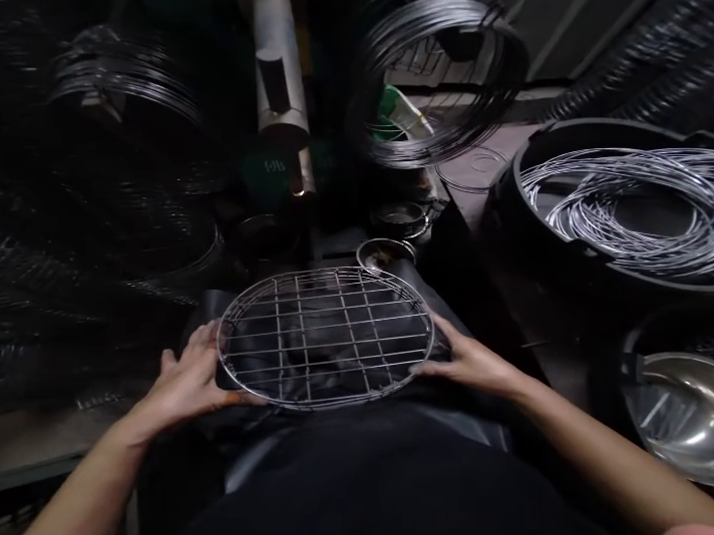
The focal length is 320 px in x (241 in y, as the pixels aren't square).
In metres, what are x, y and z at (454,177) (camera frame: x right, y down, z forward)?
(0.204, -0.253, 0.665)

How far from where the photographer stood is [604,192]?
0.573 m

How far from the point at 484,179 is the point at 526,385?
1.731 feet

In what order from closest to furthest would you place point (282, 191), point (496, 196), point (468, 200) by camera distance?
1. point (496, 196)
2. point (468, 200)
3. point (282, 191)

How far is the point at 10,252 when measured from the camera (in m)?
0.524

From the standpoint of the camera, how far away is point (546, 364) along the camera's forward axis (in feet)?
1.747

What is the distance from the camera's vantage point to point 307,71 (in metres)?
0.495

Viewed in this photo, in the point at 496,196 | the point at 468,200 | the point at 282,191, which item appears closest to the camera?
the point at 496,196

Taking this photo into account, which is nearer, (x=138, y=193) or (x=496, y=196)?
(x=496, y=196)

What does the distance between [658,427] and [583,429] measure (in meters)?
0.300

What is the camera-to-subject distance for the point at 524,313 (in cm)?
55.1

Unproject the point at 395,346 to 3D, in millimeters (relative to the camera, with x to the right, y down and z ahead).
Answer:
(53, 148, 463)

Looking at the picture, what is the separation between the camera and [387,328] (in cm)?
46.7

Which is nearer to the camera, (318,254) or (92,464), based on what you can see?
(92,464)

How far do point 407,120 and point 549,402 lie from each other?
0.812 m

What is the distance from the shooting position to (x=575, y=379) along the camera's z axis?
52.1 cm

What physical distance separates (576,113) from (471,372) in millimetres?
1140

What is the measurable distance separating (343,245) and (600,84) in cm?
99.9

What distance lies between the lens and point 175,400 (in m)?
0.313

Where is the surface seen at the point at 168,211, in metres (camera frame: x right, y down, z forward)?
(-0.444, -0.177, 0.722)

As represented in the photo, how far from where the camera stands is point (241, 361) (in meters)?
0.446

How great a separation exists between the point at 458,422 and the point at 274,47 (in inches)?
20.71
